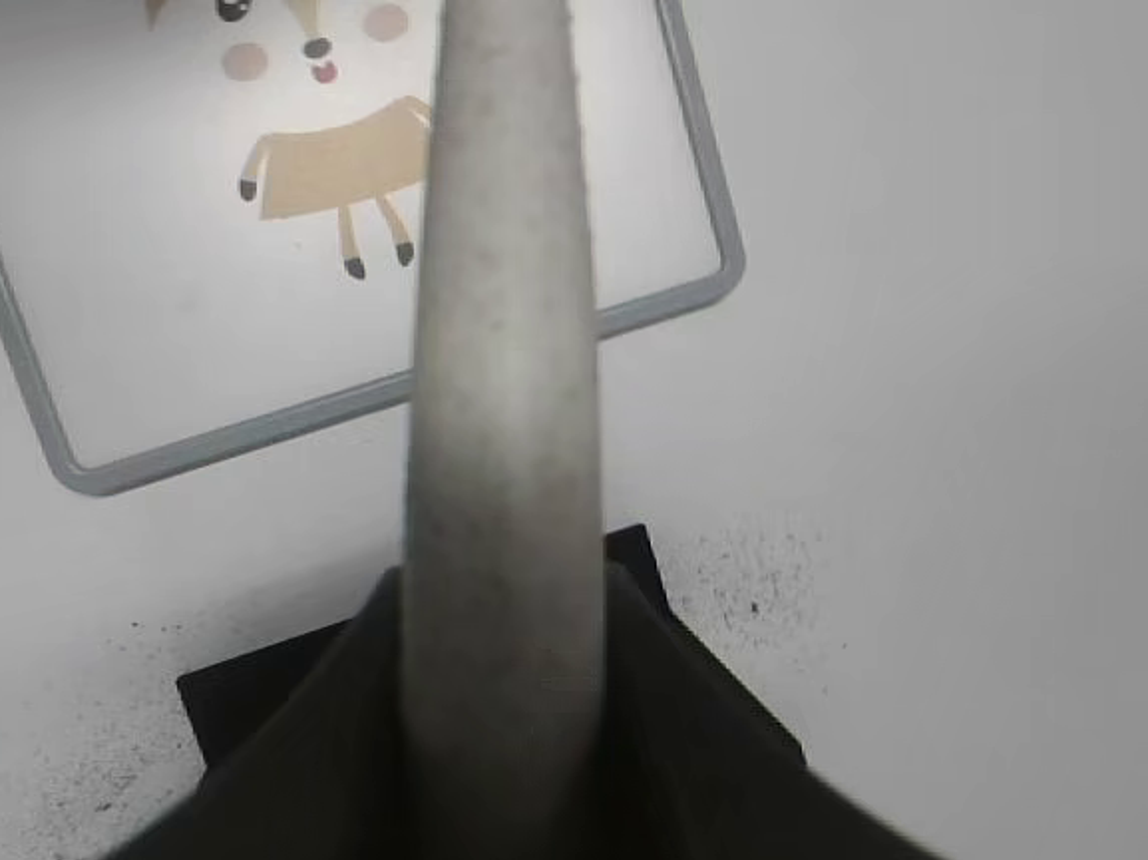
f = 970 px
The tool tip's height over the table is 19.4 cm.
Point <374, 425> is 0.0 cm above the table.
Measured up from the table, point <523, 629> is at 23.6 cm.
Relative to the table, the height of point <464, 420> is 23.8 cm.
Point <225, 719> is 0.0 cm above the table.
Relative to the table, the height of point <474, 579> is 23.7 cm.
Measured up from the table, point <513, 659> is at 23.6 cm.
